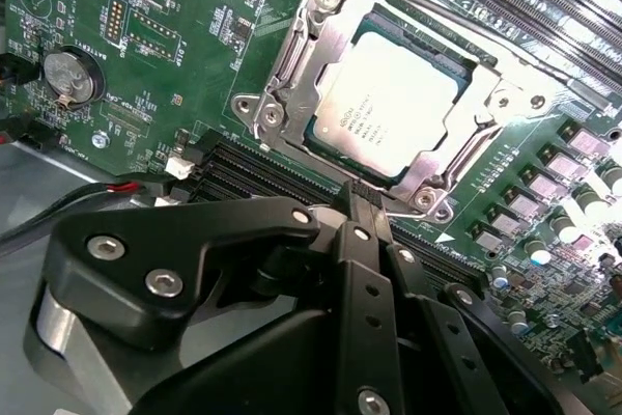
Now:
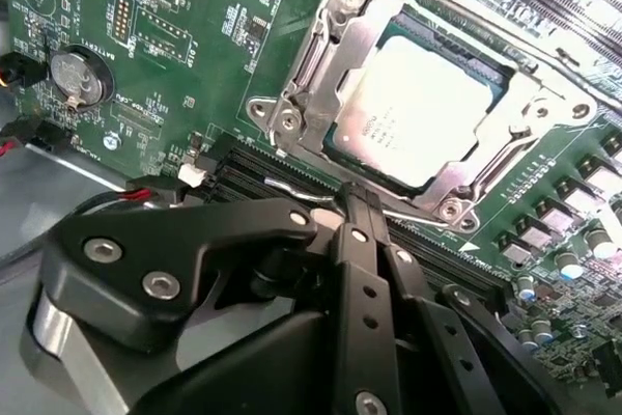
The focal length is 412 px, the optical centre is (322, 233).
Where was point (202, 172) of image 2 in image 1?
[189, 165]
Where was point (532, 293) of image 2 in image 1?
[505, 281]
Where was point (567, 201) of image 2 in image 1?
[532, 188]
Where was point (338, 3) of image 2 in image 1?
[316, 3]
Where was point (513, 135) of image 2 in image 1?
[479, 125]
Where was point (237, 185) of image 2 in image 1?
[222, 180]
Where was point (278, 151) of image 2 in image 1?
[262, 146]
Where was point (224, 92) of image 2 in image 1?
[210, 90]
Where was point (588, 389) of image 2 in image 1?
[566, 380]
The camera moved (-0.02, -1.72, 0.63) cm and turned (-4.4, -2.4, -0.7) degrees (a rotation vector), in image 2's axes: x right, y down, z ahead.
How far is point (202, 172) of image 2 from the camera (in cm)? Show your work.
In image 1: (189, 165)
Lens distortion: small
Corrected for the turn = (189, 165) rotated by (4.4, 2.4, 0.7) degrees = (207, 132)
Shift in y = 132 - 172 = -40 px
Pixels from centre = 132 - 233 = -101 px
Depth = (focal length * move down - pixels from centre * move ahead) / shift = (412 * (-1.72) - (-101) * 0.63) / (-40) = (-708.64 - (-63.63)) / (-40) = -645.01 / (-40) = 16.1 cm
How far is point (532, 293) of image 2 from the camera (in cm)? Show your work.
In image 1: (505, 281)
Lens distortion: small
Corrected for the turn = (505, 281) rotated by (4.4, 2.4, 0.7) degrees = (524, 252)
Shift in y = 252 - 293 = -41 px
Pixels from centre = 252 - 233 = 19 px
Depth = (focal length * move down - pixels from centre * move ahead) / shift = (412 * (-1.72) - 19 * 0.63) / (-41) = (-708.64 - 11.97) / (-41) = -720.61 / (-41) = 17.6 cm
